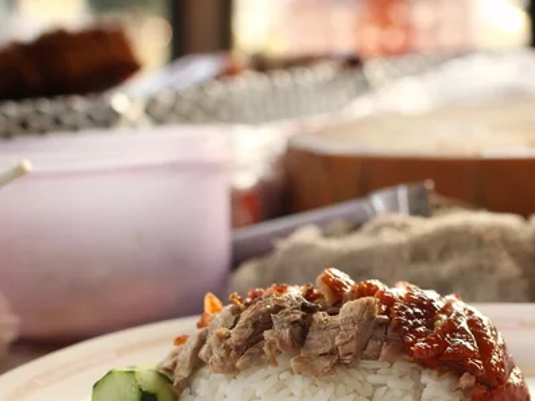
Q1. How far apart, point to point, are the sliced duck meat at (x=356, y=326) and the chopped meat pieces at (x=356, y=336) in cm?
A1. 0.4 cm

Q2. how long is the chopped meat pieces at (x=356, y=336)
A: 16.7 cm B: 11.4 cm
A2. B

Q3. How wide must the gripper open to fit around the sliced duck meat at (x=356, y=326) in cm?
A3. 1.2 cm

